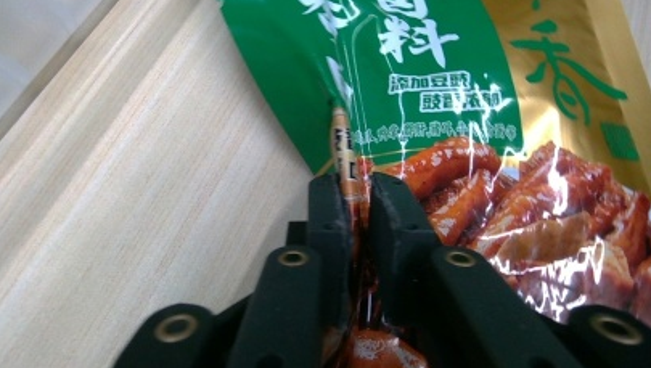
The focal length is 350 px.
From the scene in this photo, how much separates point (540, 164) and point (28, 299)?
155 millimetres

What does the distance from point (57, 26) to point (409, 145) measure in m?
0.129

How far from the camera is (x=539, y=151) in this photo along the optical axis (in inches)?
3.97

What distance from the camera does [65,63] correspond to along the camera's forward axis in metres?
0.132

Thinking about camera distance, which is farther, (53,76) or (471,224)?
(53,76)

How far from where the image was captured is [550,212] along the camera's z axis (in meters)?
0.090

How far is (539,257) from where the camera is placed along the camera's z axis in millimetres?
86

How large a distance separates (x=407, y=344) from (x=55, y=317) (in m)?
0.101

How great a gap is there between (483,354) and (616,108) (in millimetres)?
111

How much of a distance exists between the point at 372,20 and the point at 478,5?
44 millimetres

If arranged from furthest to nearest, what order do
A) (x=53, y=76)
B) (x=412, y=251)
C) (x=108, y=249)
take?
(x=53, y=76) > (x=108, y=249) > (x=412, y=251)

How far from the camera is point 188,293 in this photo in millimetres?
106

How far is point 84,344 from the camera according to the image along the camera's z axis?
0.100 meters

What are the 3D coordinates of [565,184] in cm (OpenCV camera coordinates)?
(6.5, 0.0, 9.4)

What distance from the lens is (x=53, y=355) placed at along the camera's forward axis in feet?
0.325

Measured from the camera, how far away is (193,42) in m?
0.138

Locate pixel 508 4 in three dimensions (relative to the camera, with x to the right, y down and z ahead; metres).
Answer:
(0.069, -0.068, 0.131)

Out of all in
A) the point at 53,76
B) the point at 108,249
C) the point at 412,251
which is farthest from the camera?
the point at 53,76

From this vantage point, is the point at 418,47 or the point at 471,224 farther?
the point at 418,47

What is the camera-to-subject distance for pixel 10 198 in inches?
4.48

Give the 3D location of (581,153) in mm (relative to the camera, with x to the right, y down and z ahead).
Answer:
(77, -9, 104)

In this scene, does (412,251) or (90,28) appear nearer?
(412,251)

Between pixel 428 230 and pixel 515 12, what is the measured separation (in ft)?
0.348
